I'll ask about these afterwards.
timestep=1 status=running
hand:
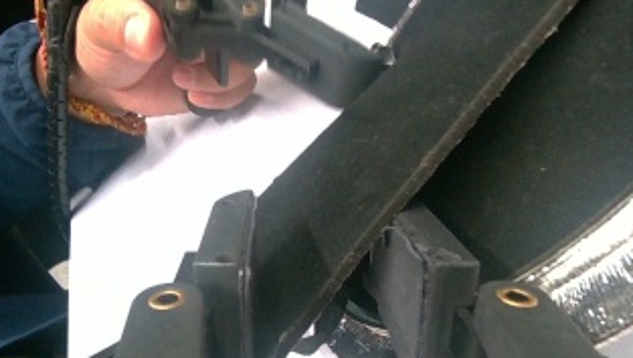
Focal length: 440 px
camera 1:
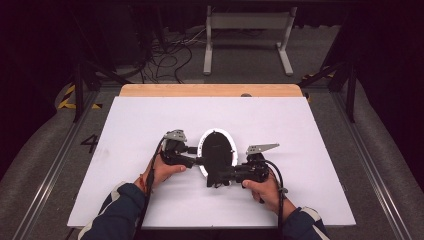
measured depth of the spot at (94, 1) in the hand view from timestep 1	20.2 cm
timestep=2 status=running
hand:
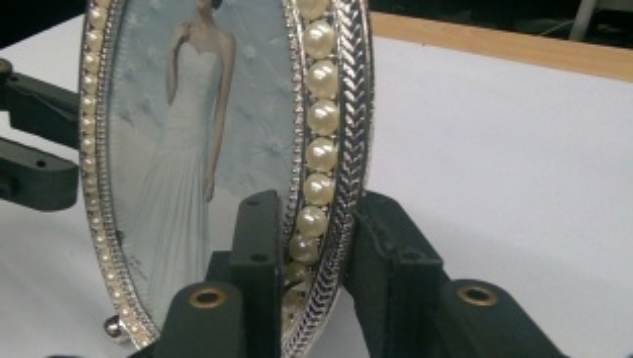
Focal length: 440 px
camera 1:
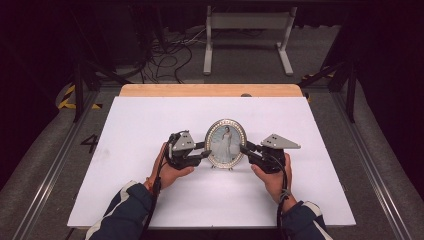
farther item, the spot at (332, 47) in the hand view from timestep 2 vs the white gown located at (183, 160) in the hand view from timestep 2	the white gown located at (183, 160) in the hand view from timestep 2
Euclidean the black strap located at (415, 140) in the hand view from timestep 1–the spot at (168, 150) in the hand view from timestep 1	22.6 cm
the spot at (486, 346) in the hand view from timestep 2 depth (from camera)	5.9 cm
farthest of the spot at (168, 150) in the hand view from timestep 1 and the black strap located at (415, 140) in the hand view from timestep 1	the spot at (168, 150) in the hand view from timestep 1
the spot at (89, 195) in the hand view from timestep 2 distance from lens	16.6 cm
